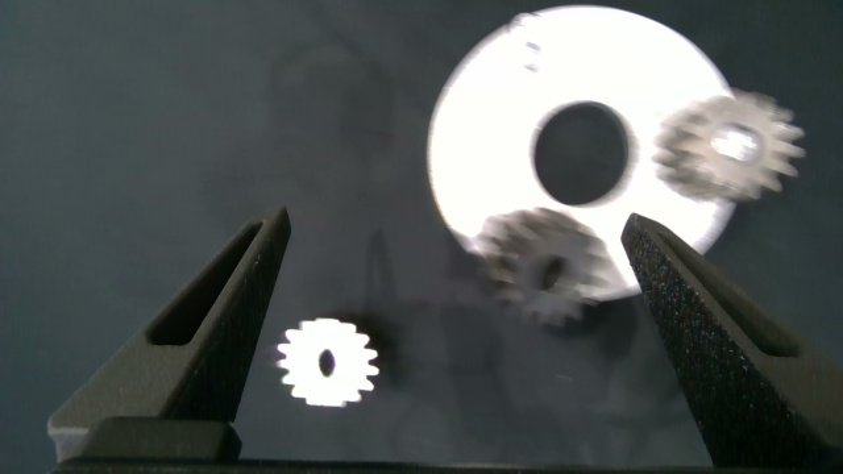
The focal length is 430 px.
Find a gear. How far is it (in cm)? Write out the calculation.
Position in the image: (323, 336)
Opposite edges: (327, 319), (327, 406)
Size in pixels = 406 - 319 = 87 px
Physical size ≈ 4.1 cm
Depth = focal length * physical size / size in pixels = 430 * 4.1 / 87 = 20.3 cm
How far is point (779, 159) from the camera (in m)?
0.17
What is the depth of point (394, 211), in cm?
22.1
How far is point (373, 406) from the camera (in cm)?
22.4
